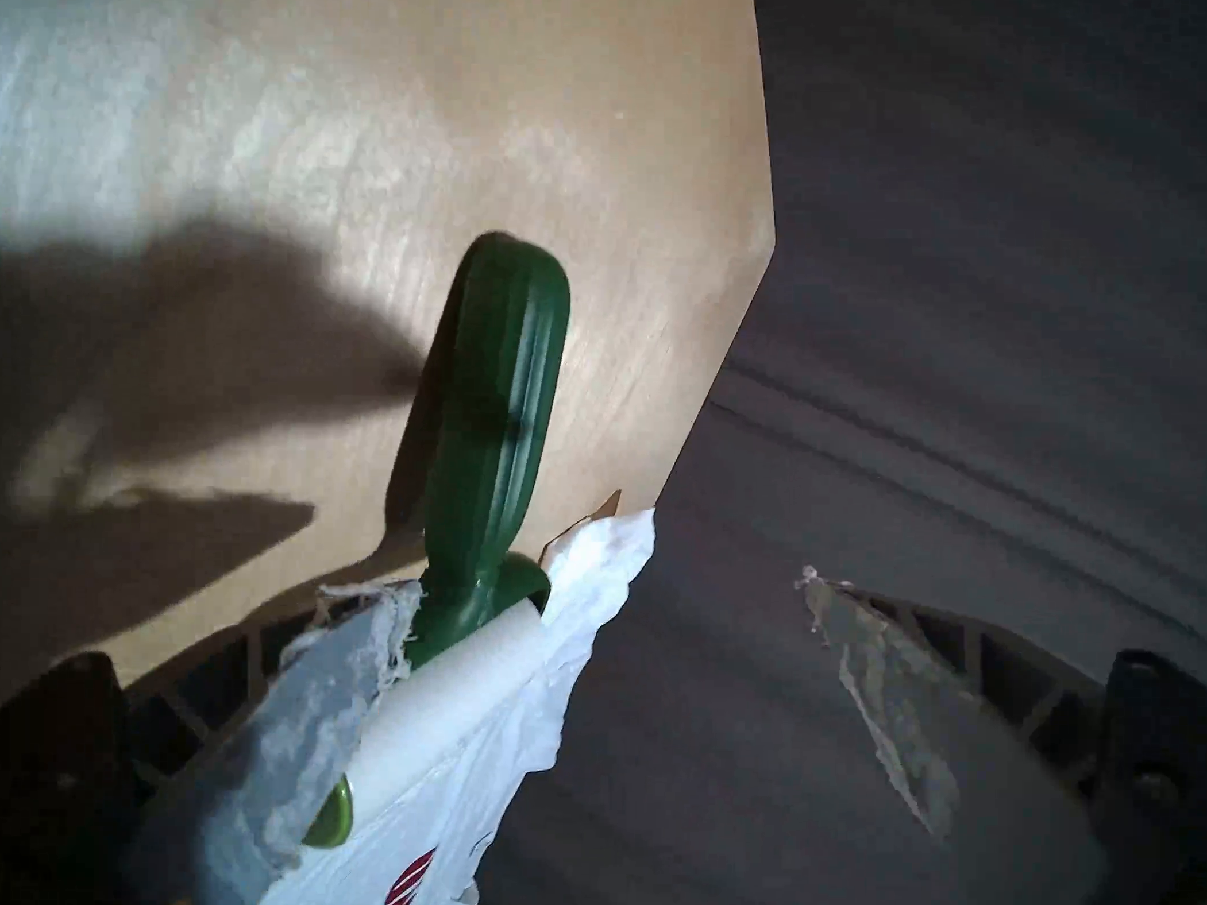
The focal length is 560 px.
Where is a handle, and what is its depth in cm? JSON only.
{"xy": [505, 419], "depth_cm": 14.1}
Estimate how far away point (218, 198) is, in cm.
7.8
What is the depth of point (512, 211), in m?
0.147
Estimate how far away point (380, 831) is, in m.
0.252
